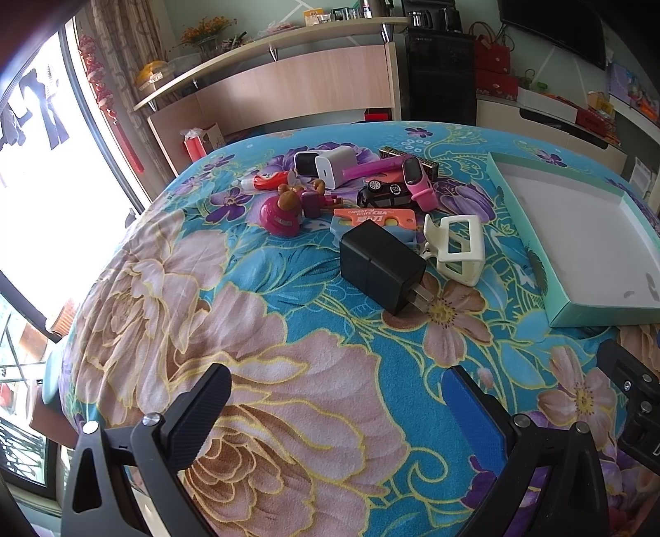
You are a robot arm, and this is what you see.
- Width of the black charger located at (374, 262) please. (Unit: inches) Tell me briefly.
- It measures about 1.7 in.
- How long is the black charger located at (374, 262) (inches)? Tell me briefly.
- Somewhere around 2.7 in.
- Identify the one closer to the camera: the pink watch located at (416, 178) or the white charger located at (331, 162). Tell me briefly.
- The pink watch is in front.
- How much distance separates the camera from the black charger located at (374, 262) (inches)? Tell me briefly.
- I'd estimate 5.8 in.
